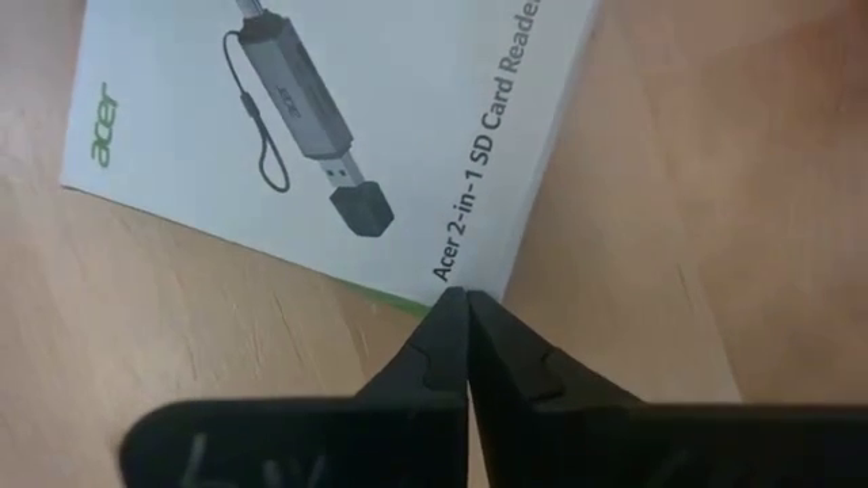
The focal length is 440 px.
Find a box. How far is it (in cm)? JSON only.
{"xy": [327, 128], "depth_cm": 10.5}
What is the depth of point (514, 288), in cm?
11.6
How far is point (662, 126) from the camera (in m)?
0.106
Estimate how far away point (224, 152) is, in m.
0.110
